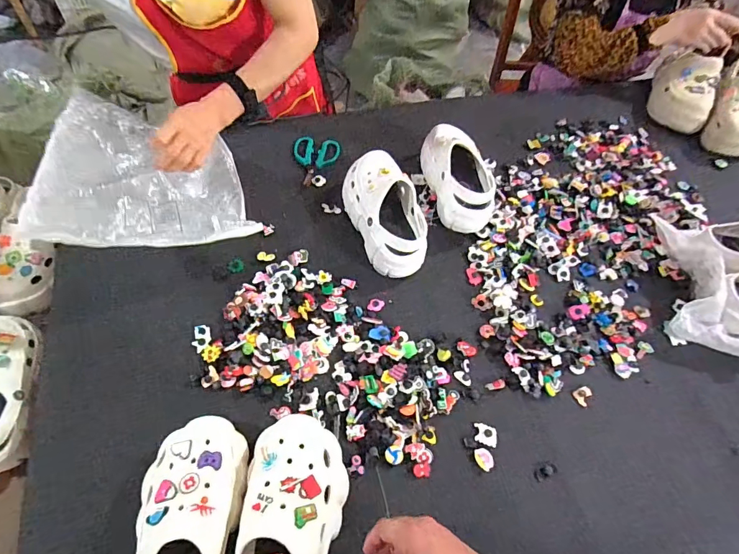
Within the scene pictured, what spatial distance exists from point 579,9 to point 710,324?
30.99 inches

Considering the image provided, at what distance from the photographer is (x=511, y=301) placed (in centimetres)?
73.4

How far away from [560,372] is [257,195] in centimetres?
61.5

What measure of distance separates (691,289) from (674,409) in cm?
23.2

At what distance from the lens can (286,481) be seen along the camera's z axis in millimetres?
498

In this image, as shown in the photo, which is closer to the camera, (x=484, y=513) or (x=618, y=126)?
(x=484, y=513)

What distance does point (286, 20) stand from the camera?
66.3 cm

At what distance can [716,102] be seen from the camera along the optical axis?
3.240 feet

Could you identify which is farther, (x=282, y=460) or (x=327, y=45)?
(x=327, y=45)

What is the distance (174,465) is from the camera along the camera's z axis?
0.503 meters

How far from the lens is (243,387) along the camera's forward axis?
628mm

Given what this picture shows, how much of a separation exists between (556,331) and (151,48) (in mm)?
834

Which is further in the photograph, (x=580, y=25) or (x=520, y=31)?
(x=520, y=31)

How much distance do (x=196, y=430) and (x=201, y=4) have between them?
0.605 meters

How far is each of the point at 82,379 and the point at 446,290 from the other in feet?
1.904

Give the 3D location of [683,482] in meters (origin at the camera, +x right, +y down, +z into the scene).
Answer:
(0.463, 0.304, 0.643)

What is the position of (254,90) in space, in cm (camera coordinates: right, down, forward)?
(-18.4, -29.7, 68.0)

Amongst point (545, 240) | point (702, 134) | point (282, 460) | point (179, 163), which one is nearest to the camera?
point (282, 460)

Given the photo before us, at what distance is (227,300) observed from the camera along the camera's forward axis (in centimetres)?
70.1

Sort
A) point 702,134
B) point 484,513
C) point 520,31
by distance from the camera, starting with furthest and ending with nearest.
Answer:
point 520,31 > point 702,134 > point 484,513

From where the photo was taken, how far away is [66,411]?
0.583 metres

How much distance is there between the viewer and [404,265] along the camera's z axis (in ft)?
2.336

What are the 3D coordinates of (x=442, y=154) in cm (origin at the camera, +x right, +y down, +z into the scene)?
(13.4, -22.4, 79.1)
